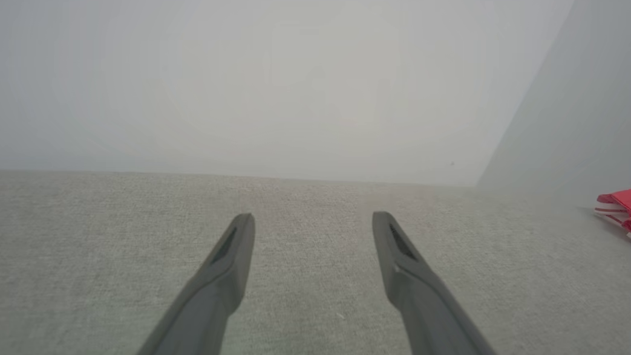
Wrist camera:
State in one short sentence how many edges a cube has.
A cube has twelve edges.

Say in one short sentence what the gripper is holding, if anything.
The gripper isn't holding anything.

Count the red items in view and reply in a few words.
One red item

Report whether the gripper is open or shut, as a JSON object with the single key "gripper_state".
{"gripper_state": "open"}

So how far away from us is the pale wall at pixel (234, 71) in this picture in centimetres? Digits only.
40.2

